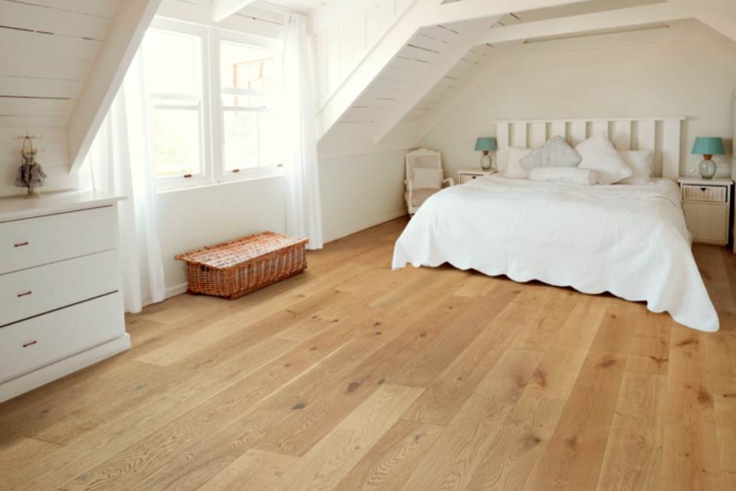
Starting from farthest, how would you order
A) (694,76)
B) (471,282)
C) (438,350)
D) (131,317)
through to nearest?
(694,76)
(471,282)
(131,317)
(438,350)

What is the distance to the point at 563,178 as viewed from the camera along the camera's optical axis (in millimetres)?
5234

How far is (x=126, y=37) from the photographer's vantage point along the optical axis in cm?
271

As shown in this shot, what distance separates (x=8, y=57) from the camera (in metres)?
2.58

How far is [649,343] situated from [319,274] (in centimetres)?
241

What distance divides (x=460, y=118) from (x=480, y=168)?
63 cm

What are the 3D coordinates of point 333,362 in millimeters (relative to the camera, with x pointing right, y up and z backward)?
(-170, -581, -2949)

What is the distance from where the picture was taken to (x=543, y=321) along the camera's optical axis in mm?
3496

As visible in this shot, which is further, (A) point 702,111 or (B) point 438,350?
(A) point 702,111

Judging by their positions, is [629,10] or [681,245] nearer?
[681,245]

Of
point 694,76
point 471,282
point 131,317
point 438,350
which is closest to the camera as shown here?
point 438,350

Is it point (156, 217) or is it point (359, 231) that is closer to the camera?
point (156, 217)

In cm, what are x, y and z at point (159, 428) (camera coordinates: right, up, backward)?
(-82, -72, -233)

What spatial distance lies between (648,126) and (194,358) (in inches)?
191

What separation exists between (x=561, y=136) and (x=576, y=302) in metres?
2.84

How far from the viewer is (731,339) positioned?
124 inches

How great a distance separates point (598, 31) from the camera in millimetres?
5902

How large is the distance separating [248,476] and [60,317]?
1.38 metres

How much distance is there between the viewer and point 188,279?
163 inches

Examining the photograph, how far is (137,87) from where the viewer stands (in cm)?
362

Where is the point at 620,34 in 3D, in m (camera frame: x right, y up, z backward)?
(2.48, 2.07, -5.83)

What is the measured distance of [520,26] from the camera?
543 centimetres

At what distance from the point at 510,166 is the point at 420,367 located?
3.70 m
